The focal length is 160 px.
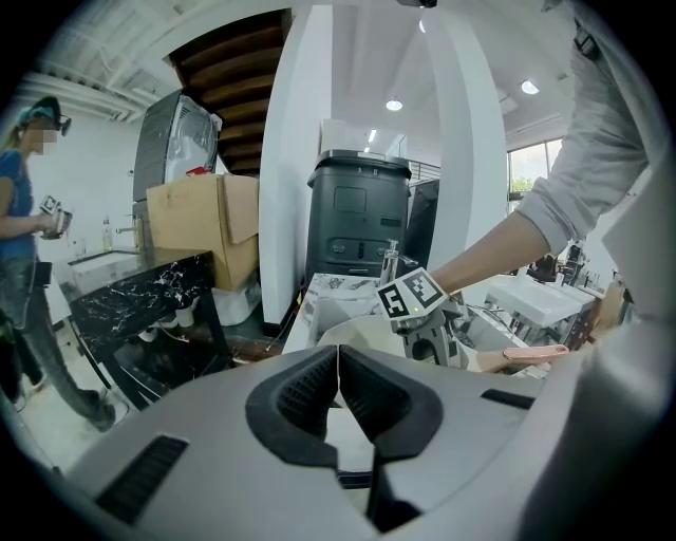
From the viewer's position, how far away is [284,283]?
90.6 cm

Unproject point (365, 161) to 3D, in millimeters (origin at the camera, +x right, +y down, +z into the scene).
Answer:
(139, -520, 695)

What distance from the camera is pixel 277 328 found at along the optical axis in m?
0.890

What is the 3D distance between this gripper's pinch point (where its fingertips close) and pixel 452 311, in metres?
0.194

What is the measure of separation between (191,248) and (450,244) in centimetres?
112.5

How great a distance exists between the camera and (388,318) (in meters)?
0.255

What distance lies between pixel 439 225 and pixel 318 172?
689 millimetres

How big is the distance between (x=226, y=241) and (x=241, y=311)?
638 millimetres

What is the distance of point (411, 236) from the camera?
115.2cm

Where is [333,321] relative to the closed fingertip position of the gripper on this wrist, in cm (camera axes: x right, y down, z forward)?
(-2.1, 11.2, 35.7)

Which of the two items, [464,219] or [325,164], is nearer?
[464,219]

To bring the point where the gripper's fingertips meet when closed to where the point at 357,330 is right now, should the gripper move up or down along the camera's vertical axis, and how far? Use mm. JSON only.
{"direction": "down", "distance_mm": 127}

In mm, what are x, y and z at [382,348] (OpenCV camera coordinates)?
(130, 233, 420)

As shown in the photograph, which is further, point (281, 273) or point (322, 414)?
point (281, 273)

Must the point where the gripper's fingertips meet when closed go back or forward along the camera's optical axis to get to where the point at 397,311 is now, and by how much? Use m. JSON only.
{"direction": "forward", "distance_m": 0.120}

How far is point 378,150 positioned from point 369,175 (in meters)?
4.744

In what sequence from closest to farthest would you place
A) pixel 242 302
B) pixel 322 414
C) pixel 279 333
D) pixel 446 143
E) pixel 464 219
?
pixel 322 414
pixel 464 219
pixel 446 143
pixel 279 333
pixel 242 302

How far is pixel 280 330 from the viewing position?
35.23 inches

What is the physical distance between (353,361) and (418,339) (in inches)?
7.81

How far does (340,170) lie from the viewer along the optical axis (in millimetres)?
741

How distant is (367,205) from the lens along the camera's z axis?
786mm

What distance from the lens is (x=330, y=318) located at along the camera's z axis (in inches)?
18.27

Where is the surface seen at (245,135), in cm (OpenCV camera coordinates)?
(-121.8, -174.2, 158.8)

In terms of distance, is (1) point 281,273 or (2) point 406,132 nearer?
(1) point 281,273

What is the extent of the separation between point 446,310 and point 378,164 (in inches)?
30.39

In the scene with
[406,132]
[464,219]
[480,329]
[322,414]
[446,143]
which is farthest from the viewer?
[406,132]

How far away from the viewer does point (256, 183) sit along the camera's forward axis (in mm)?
656
